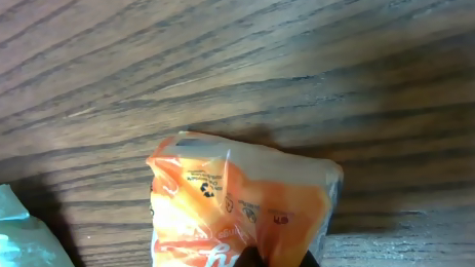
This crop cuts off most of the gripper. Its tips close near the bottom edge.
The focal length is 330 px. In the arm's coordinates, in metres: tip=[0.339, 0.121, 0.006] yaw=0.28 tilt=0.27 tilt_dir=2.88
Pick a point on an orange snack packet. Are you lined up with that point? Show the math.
Orange snack packet: pixel (244, 195)
Where the gripper would land: (280, 265)
Error right in the picture ≈ -0.009 m
Error up in the picture ≈ 0.021 m
Picture right, in the arm's axes = (cos(yaw), sin(yaw)) = (cos(0.28), sin(0.28)) = (0.961, 0.276)
Picture up, in the arm's axes = (-sin(yaw), cos(yaw)) = (-0.276, 0.961)
Move = error right × picture right + error up × picture up = -0.009 × (0.961, 0.276) + 0.021 × (-0.276, 0.961) = (-0.014, 0.018) m
Target = tip + move = (0.339, 0.121) + (-0.014, 0.018) = (0.325, 0.139) m
Length of the move = √((-0.014)² + 0.018²) = 0.023 m
Lined up (within 0.02 m)? 0.023 ≥ 0.02, so no
